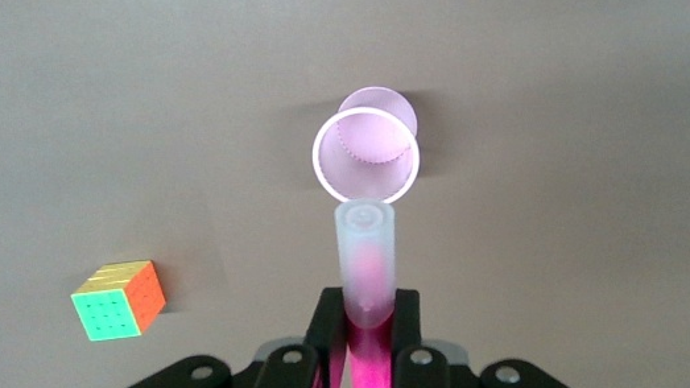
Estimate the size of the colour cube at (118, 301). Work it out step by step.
Actual span ≈ 8.8 cm
Opposite edges: (106, 264), (130, 336)
Span in pixels = sqrt((130 - 106)^2 + (336 - 264)^2) = 76 px
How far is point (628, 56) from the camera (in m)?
0.488
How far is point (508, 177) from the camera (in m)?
0.532
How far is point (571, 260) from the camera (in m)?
0.560
